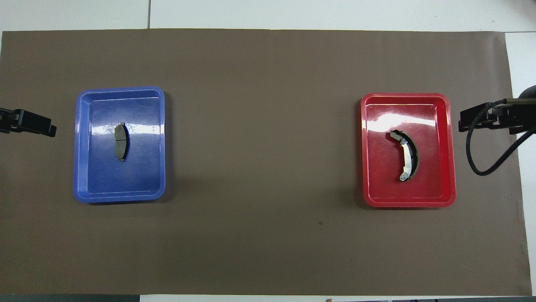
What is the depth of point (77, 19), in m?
0.915
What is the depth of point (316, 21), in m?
0.912
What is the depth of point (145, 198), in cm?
82.4
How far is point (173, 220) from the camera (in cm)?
83.7
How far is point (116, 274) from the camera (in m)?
0.814
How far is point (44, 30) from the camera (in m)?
0.914
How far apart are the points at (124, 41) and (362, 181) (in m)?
0.846
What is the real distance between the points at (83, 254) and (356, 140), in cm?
86.0
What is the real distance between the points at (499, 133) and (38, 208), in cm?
139.0
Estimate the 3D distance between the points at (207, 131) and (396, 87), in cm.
59.2
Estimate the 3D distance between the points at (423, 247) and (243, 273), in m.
0.519
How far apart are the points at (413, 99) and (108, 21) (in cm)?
98.1
